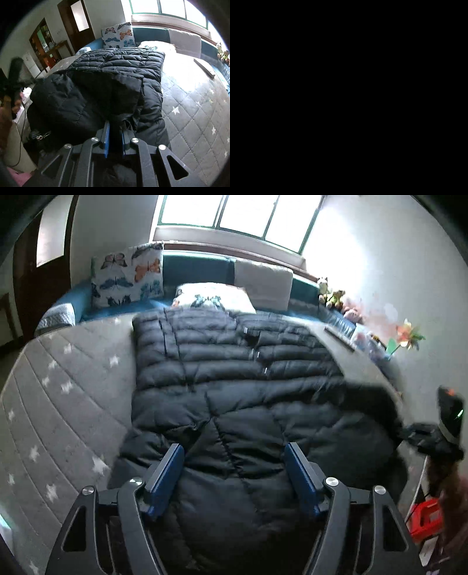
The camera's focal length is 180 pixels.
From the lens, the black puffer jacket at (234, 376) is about 0.25 m away.
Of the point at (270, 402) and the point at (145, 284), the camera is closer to the point at (270, 402).
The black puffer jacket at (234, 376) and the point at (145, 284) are 1.36 m apart.
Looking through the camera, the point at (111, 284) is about 0.91 m away.
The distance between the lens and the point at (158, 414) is 0.18 m.
